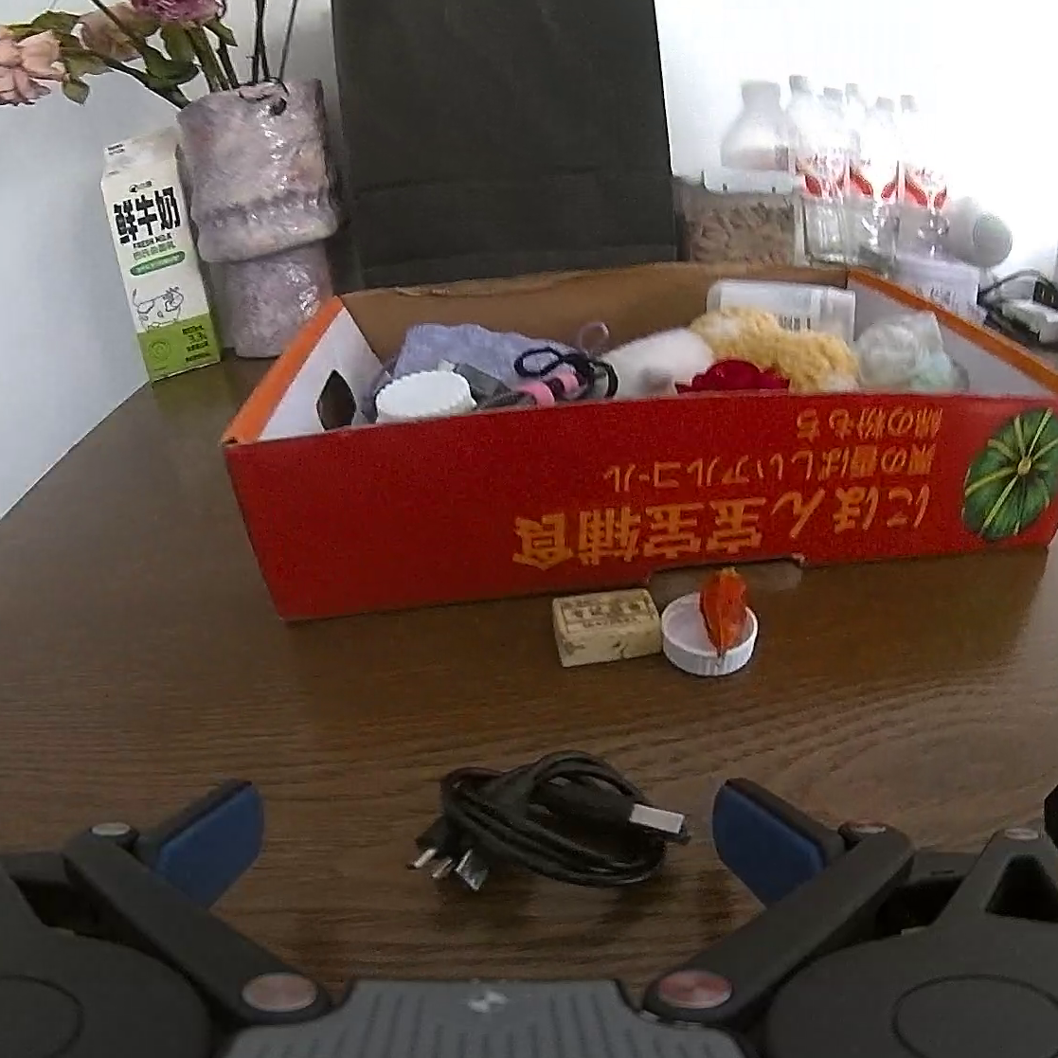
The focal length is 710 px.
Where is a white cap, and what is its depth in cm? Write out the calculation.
Location: (429, 394)
Endpoints: (375, 401), (469, 389)
Apparent size = √((469 − 375)² + (401 − 389)²) = 95 px
Actual size ≈ 3.7 cm
Depth = focal length × actual size ÷ apparent size = 710 × 3.7 ÷ 95 = 27.7 cm
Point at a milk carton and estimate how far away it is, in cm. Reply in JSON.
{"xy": [145, 210], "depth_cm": 48.9}
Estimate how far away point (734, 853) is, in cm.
12.4
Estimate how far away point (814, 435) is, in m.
0.205
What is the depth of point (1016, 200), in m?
0.515
